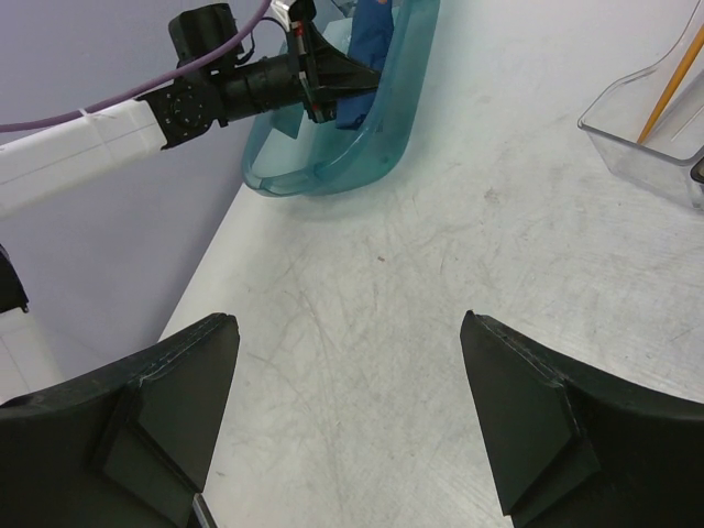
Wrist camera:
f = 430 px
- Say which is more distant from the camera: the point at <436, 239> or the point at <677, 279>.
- Seen from the camera, of the point at <436, 239> and the point at <677, 279> the further one is the point at <436, 239>.
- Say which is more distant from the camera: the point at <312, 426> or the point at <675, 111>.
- Seen from the camera, of the point at <312, 426> and the point at <675, 111> the further one is the point at <312, 426>.
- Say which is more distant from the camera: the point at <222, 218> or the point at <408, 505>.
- Seen from the camera, of the point at <222, 218> and the point at <408, 505> the further one is the point at <222, 218>.
